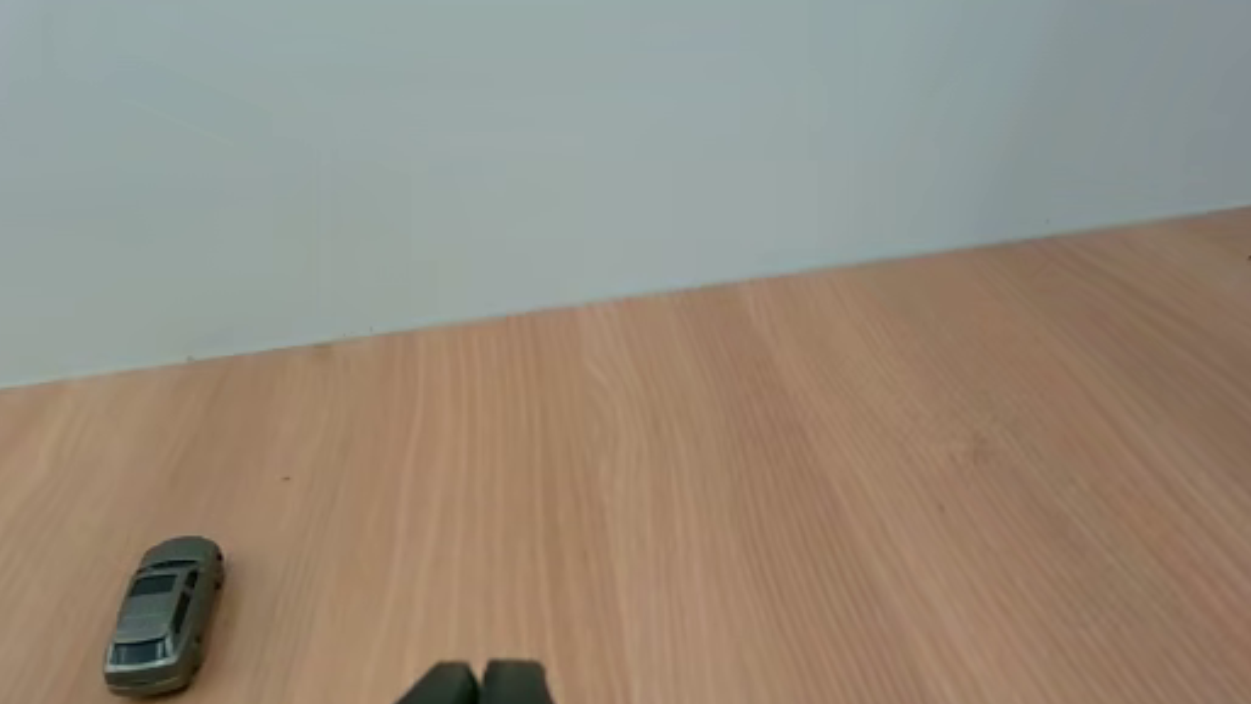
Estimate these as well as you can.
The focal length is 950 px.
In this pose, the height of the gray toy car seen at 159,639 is 22 millimeters.
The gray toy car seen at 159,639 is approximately 27 millimeters in width.
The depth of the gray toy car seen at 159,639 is 290 millimeters.
